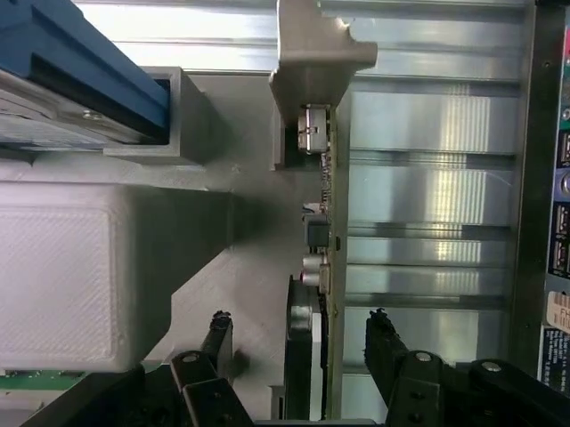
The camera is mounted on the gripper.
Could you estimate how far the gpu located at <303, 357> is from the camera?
11.6 centimetres

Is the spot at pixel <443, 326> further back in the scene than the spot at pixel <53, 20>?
yep

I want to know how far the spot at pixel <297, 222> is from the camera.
18.9 centimetres

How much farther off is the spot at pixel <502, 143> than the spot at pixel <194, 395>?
11.1 centimetres

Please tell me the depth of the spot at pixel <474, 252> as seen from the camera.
19.5 centimetres

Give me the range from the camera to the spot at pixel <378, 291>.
19.8 centimetres

